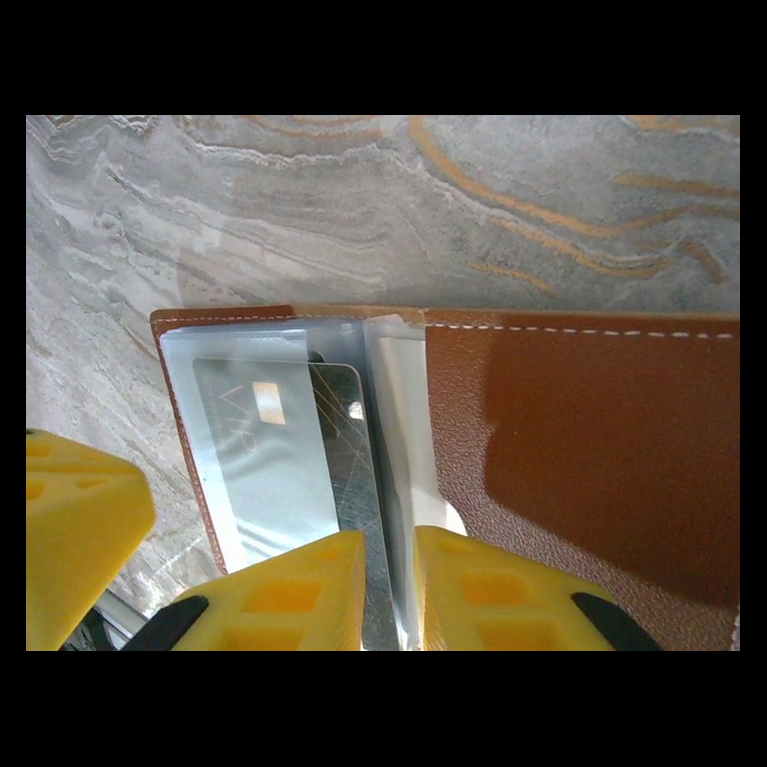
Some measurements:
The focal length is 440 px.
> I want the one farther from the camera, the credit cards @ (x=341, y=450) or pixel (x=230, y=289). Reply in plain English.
Pixel (x=230, y=289) is further.
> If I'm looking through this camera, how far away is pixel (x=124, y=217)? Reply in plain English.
Roughly 14.2 centimeters from the viewpoint.
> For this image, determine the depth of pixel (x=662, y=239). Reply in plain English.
It's 6.9 centimeters away.
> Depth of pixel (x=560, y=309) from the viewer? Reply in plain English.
I'd estimate 8.1 centimeters.
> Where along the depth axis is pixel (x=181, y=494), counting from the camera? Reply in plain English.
Its depth is about 18.5 centimeters.
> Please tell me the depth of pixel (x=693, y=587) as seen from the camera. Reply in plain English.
About 7.8 centimeters from the camera.
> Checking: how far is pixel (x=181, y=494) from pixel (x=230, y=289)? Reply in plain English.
Straight line: 10.4 centimeters.
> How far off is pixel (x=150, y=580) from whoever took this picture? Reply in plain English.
Roughly 23.9 centimeters from the viewpoint.
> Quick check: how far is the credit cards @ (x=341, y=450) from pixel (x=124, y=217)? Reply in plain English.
About 11.0 centimeters.
